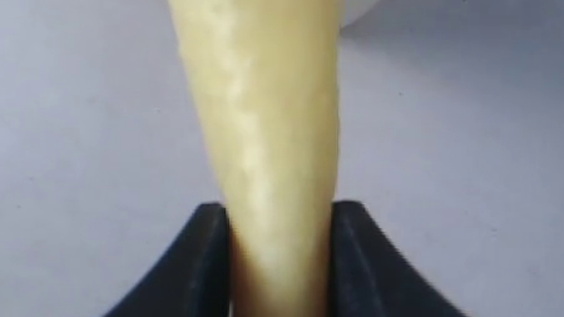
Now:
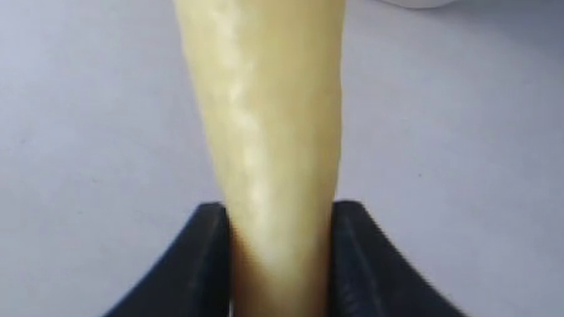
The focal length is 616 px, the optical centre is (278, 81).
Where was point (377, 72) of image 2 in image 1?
hidden
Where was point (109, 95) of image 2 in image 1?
[58, 106]
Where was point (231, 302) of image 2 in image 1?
on the gripper
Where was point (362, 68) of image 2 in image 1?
hidden
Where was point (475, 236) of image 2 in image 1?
hidden
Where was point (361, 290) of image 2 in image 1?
on the gripper
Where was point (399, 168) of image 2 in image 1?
hidden
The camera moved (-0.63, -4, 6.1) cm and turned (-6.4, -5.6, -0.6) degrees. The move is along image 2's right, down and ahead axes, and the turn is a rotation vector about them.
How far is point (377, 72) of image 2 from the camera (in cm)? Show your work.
Same point in image 1: hidden, so can't triangulate
Depth by eye ≈ 35.3 cm
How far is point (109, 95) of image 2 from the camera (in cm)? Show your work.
Same point in image 1: (58, 106)
Lens distortion: small
With the camera's turn undone = (58, 106) rotated by (6.4, 5.6, 0.6) degrees = (124, 35)
Parallax in y = 35 − 95 = -60 px
Pixels from centre = 35 − 81 = -46 px
Depth = (focal length × move down − pixels from centre × move ahead) / parallax = (616 × (-4) − (-46) × 6.1) / (-60) = (-2464 − (-280.6)) / (-60) = -2183.4 / (-60) = 36.4 cm
